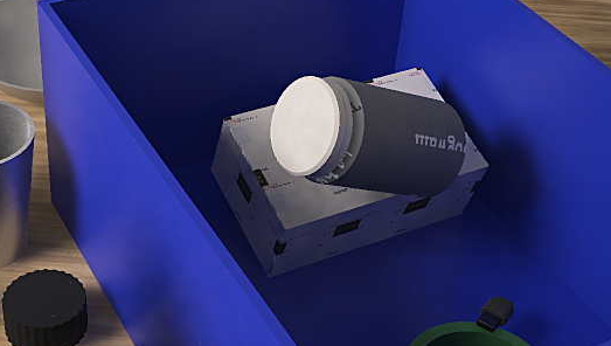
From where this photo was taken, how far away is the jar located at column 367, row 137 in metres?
I'd say 0.681 m.
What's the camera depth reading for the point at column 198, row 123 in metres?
The point at column 198, row 123 sits about 0.856 m away.
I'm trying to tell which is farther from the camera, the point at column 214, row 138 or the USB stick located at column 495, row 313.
The point at column 214, row 138 is the farther one.
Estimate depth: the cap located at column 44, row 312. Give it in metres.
Estimated at 0.713 m.
